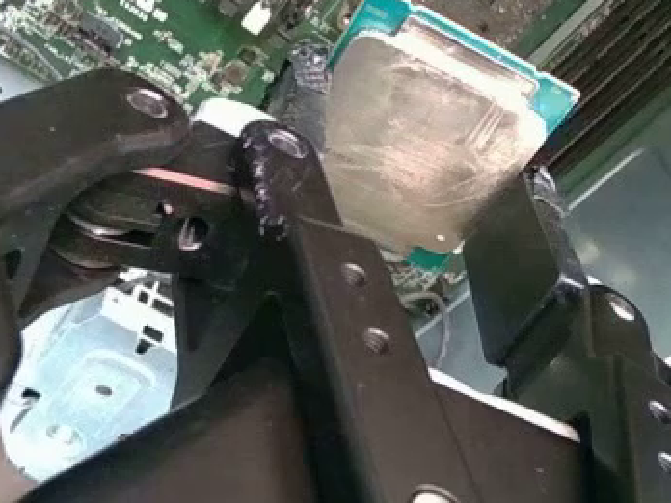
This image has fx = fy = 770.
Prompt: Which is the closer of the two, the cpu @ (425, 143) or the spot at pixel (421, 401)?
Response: The spot at pixel (421, 401) is closer to the camera.

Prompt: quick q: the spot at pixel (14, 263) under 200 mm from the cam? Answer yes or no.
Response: yes

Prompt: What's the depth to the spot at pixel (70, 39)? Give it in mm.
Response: Roughly 286 mm.

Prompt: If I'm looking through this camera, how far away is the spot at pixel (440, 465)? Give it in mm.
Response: I'd say 69 mm.

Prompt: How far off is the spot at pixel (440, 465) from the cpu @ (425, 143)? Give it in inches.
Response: Looks like 3.4 in.

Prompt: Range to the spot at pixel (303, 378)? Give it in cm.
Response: The depth is 7.8 cm.

